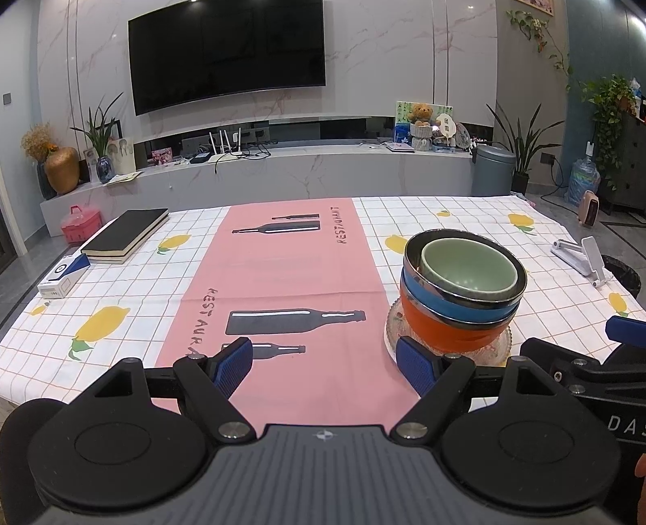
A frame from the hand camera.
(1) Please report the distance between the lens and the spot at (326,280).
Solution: 17.4 in
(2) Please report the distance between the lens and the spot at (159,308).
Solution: 15.6 in
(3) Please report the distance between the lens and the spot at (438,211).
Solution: 25.4 in
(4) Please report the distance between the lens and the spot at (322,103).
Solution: 65.6 in
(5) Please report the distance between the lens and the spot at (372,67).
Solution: 60.8 in
